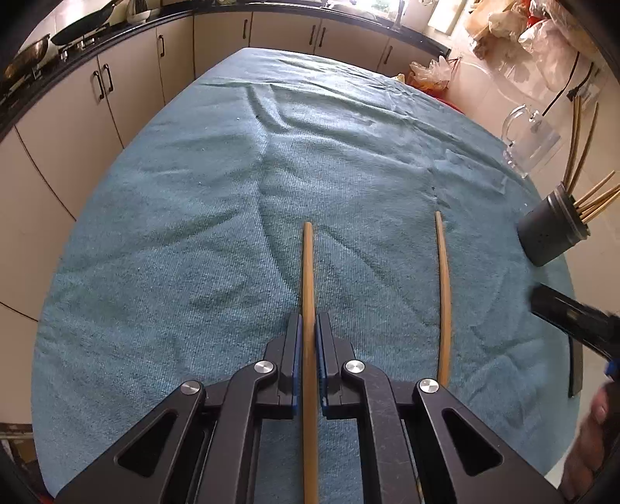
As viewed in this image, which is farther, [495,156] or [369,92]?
[495,156]

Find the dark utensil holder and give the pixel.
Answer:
[550,237]

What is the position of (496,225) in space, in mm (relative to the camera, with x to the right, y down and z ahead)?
(225, -39, 218)

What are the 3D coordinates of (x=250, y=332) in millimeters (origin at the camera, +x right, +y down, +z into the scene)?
(-30, 39, 121)

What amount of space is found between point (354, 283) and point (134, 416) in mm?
156

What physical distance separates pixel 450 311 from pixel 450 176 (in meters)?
0.169

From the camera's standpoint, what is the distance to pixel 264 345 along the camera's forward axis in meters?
0.119

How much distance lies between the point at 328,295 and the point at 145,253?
11.8 centimetres

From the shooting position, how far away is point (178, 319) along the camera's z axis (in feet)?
0.373

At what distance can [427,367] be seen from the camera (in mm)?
130

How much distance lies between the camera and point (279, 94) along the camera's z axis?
23.5 cm

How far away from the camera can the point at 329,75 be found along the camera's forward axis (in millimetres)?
300

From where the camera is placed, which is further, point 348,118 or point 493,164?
point 493,164

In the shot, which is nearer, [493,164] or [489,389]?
[489,389]

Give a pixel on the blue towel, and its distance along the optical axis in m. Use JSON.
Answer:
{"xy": [193, 232], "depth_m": 0.138}

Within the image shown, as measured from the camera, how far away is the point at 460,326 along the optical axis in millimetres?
148

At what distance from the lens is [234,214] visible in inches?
5.92

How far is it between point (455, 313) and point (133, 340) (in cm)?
21.5

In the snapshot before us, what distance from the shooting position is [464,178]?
9.46 inches

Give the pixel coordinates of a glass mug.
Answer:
(529, 141)
